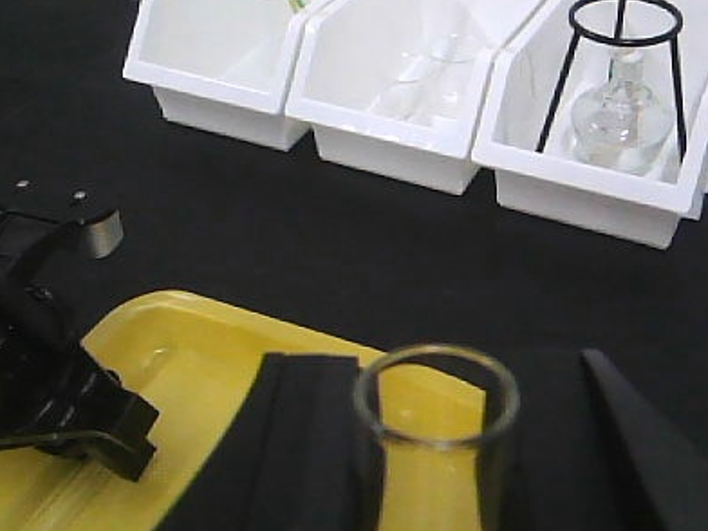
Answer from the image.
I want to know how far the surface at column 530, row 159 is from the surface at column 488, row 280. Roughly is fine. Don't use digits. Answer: eighty-nine millimetres
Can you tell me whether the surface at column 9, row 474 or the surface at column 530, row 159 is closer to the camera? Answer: the surface at column 9, row 474
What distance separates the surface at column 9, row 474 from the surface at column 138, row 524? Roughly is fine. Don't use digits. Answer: seventy-five millimetres
